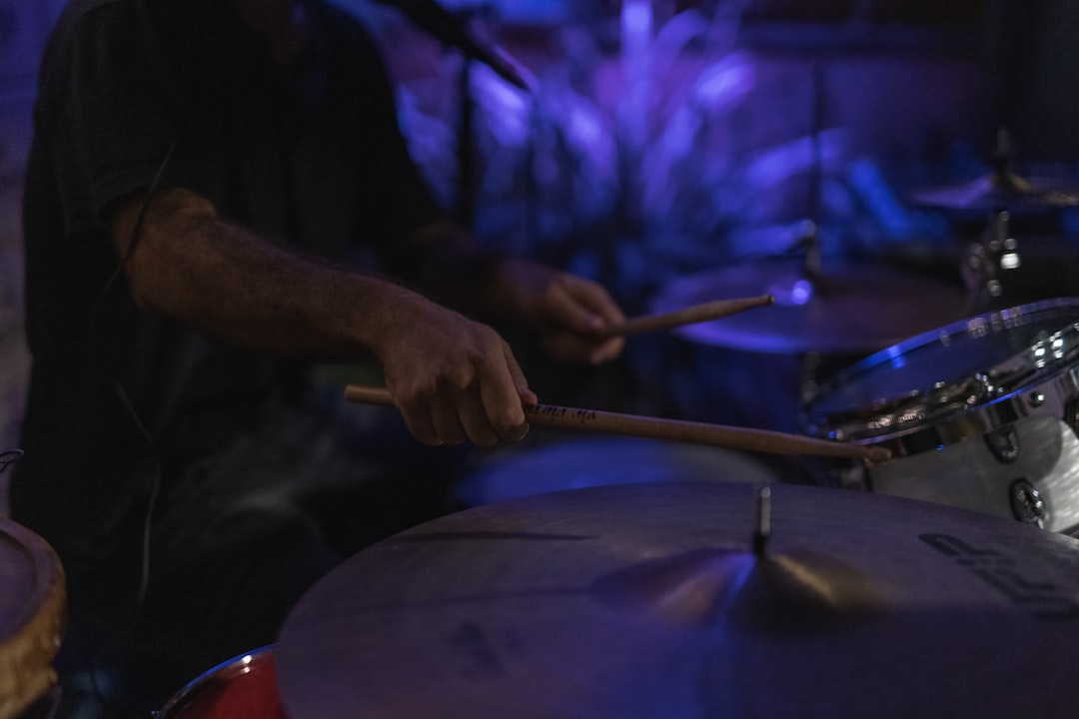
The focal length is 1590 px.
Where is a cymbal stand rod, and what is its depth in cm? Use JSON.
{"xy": [763, 519], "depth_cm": 98.7}
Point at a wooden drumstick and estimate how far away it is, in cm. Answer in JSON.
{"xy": [663, 428], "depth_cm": 107.0}
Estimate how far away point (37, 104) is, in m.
1.34
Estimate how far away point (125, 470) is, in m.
1.40
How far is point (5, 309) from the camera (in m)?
1.41
